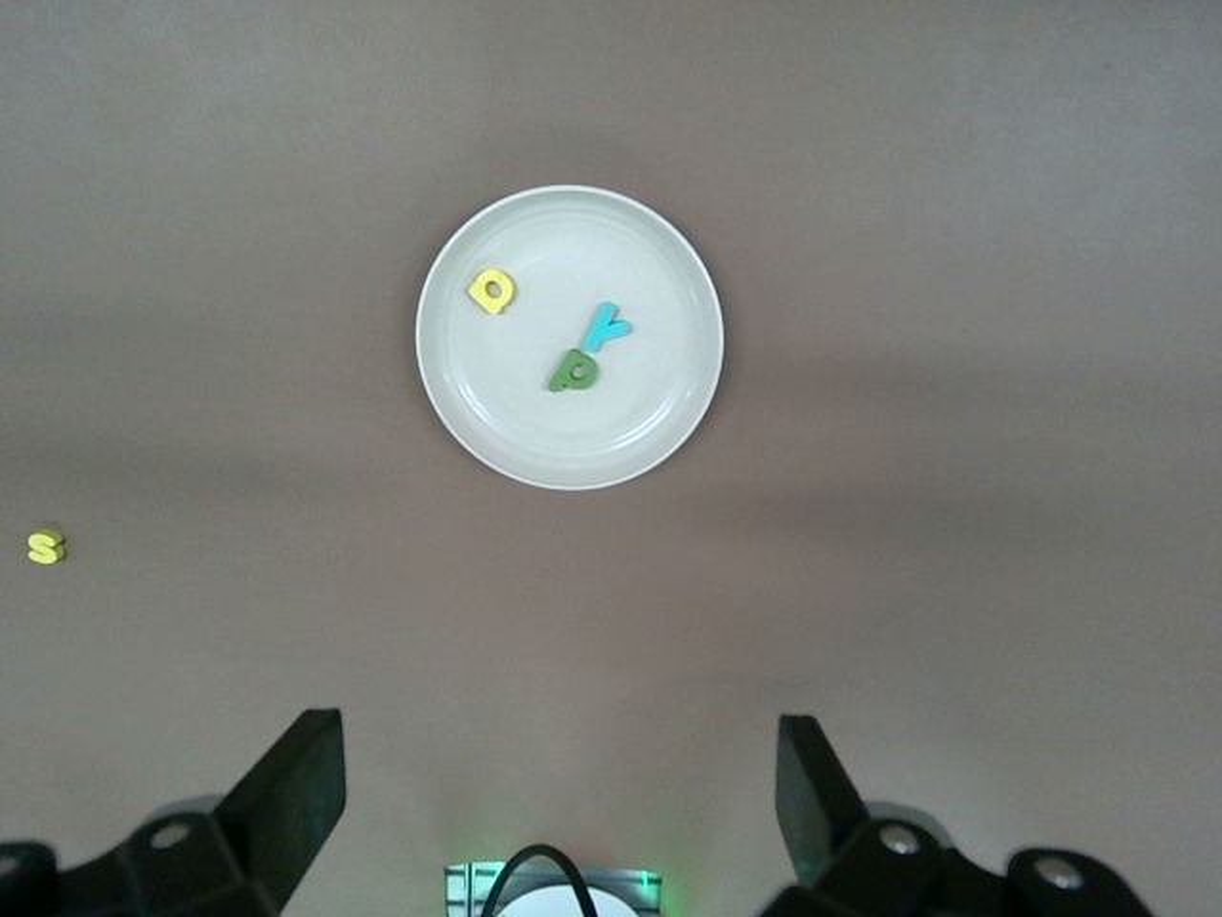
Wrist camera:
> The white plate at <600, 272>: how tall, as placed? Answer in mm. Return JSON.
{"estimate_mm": 20}
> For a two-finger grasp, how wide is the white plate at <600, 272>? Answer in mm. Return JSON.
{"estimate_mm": 197}
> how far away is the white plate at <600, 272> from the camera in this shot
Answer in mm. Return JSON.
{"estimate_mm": 478}
